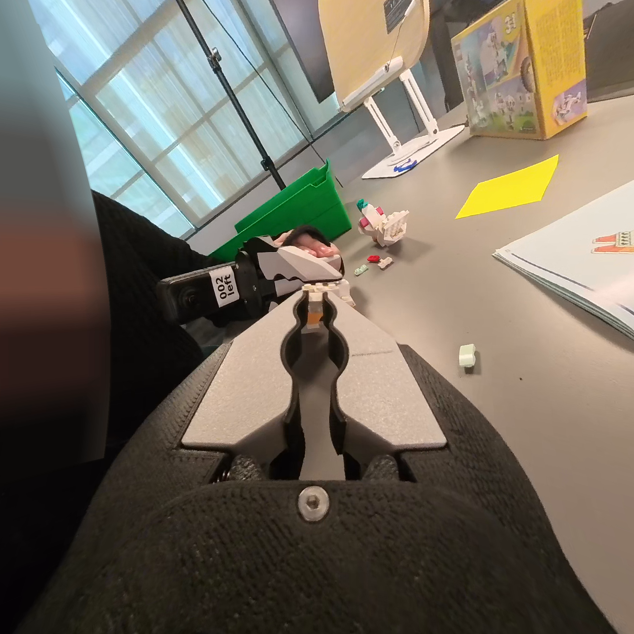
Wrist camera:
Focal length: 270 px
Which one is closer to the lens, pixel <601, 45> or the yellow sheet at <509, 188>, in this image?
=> the yellow sheet at <509, 188>
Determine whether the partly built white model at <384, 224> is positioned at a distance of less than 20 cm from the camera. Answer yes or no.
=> no
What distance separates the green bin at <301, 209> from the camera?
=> 45.5 cm
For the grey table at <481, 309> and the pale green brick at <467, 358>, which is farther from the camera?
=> the grey table
